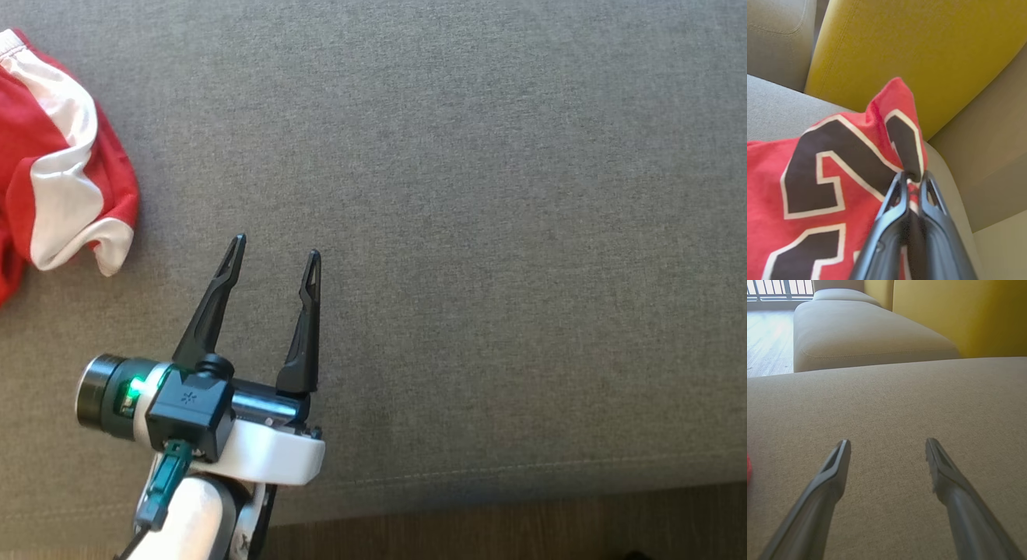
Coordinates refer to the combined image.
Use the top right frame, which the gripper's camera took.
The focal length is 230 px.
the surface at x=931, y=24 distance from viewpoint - 37.0cm
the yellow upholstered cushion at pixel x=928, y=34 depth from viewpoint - 38.0cm
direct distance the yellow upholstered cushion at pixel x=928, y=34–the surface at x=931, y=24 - 1.6cm
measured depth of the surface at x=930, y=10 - 35.9cm
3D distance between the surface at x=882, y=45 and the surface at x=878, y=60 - 2.7cm
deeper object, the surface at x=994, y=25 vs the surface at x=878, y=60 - The surface at x=878, y=60
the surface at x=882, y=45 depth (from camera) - 40.9cm
